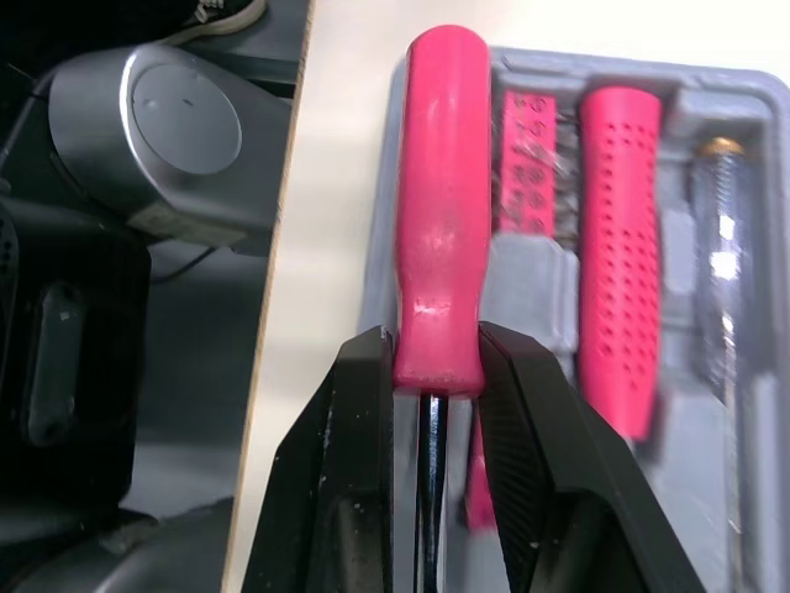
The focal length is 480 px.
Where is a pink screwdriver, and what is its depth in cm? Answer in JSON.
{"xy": [441, 185], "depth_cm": 9.4}
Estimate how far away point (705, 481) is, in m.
0.123
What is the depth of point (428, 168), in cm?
9.5
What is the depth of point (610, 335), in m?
0.130
